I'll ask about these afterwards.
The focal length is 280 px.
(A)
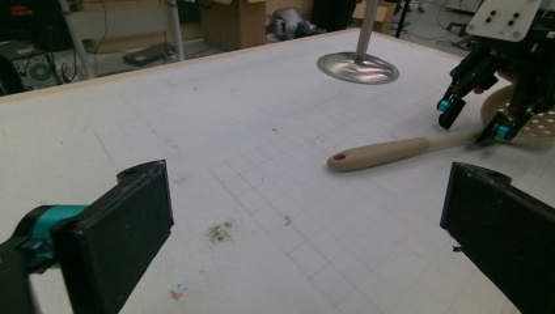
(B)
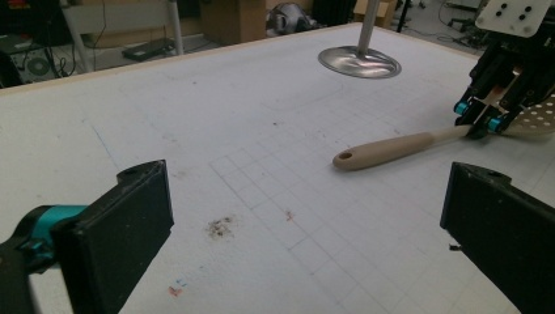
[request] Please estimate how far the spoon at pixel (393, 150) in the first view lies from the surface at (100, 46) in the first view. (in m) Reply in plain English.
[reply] They're about 2.447 m apart.
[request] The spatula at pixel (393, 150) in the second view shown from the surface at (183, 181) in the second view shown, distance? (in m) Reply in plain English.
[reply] They're about 0.207 m apart.
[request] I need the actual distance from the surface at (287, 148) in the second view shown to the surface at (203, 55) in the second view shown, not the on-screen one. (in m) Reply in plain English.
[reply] I get 0.294 m.
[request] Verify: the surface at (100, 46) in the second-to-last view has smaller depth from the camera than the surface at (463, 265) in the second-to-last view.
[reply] no
